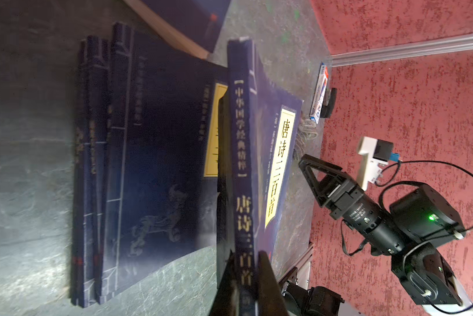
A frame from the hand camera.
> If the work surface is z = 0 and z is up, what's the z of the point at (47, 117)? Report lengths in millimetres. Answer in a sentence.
It's 0 mm up.
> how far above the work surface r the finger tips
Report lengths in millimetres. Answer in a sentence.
I'd estimate 145 mm.
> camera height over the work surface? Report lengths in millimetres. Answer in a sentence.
It's 194 mm up.
